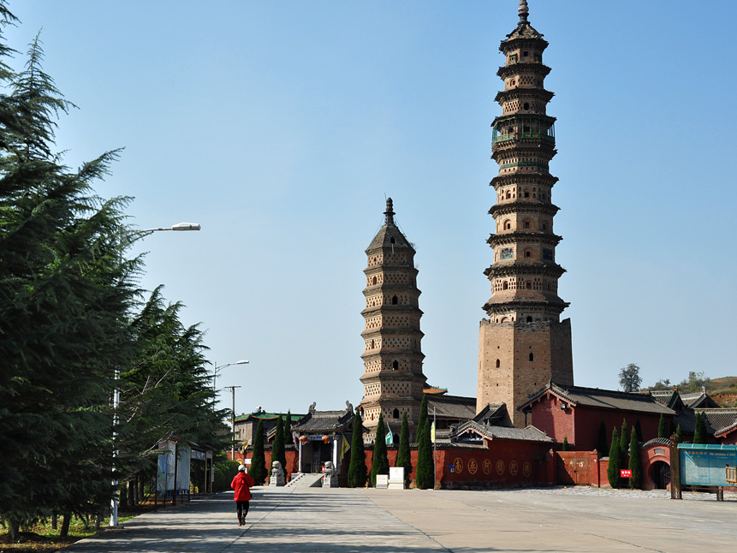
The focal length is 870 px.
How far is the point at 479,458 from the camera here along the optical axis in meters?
62.9

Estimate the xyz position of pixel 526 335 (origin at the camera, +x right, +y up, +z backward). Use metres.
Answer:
(13.12, -4.89, -72.70)

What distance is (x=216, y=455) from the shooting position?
48808 millimetres

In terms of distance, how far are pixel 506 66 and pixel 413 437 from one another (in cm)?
3416

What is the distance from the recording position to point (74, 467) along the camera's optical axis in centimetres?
1601

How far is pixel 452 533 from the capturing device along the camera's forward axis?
1965cm

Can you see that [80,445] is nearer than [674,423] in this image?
Yes

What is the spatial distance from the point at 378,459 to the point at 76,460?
50757mm

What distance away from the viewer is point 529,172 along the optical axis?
75.9 m

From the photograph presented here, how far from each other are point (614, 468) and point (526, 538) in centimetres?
4375

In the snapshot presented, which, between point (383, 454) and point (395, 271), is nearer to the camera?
point (383, 454)

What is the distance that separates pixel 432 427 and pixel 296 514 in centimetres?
3590

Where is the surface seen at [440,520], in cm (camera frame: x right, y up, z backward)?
(204, -692, -2473)

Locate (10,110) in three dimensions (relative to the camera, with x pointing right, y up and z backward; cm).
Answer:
(-561, 261, -1353)

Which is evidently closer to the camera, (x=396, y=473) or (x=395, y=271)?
(x=396, y=473)

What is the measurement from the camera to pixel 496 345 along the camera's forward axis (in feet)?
242

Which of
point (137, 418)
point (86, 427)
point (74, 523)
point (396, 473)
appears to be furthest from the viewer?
point (396, 473)

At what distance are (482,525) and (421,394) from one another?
54744 millimetres

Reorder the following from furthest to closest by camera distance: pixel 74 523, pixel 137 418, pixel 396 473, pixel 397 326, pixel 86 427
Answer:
1. pixel 397 326
2. pixel 396 473
3. pixel 74 523
4. pixel 137 418
5. pixel 86 427

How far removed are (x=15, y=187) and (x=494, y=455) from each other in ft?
178

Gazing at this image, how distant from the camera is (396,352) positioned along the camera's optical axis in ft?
256

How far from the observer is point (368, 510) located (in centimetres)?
2975

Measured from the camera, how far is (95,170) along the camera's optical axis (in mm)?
15030
